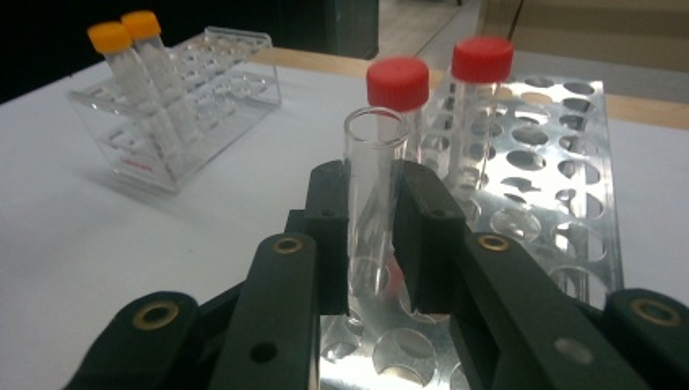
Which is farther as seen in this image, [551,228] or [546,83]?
[546,83]

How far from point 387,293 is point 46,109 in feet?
1.56

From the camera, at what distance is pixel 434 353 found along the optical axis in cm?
10.8

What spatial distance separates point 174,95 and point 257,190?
9.3 cm

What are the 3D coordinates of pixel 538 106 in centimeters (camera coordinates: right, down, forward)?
(11.8, -5.4, 21.3)

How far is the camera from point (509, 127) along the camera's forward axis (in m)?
0.20

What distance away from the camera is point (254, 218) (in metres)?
0.26

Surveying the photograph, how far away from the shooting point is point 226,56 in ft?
1.02

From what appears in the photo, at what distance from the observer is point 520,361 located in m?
0.05

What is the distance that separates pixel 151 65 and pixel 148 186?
0.10 meters

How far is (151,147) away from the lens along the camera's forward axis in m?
0.25

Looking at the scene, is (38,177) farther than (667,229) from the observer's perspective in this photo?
Yes

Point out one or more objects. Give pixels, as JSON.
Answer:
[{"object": "uncapped clear tube", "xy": [374, 187]}]

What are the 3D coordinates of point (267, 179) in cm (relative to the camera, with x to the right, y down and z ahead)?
(-6.3, -1.3, 29.1)

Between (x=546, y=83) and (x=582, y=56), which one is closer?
(x=546, y=83)

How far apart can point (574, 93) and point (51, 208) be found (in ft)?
1.27

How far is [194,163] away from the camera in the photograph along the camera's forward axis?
294mm

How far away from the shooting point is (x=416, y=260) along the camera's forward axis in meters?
0.08
